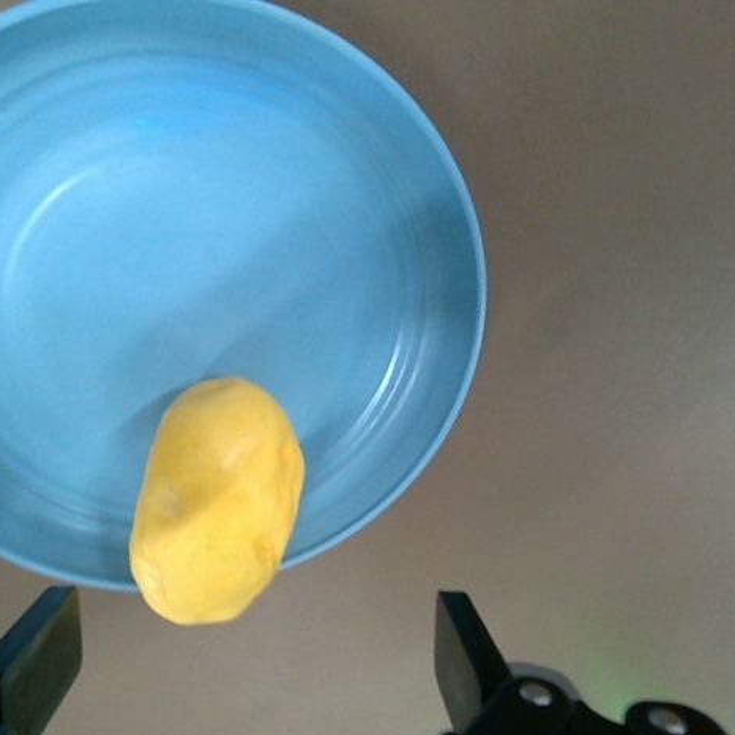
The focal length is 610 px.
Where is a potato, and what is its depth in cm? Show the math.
Location: (224, 469)
Endpoints: (188, 624), (248, 382)
Size in the image = √((248 - 188)² + (624 - 382)²) = 249 px
Actual size ≈ 8.1 cm
Depth = focal length · actual size / size in the image = 610 · 8.1 / 249 = 19.8 cm
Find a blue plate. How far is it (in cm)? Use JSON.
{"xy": [115, 204], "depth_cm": 18.6}
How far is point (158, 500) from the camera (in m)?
0.186
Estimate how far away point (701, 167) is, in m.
0.223
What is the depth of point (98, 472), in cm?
22.4
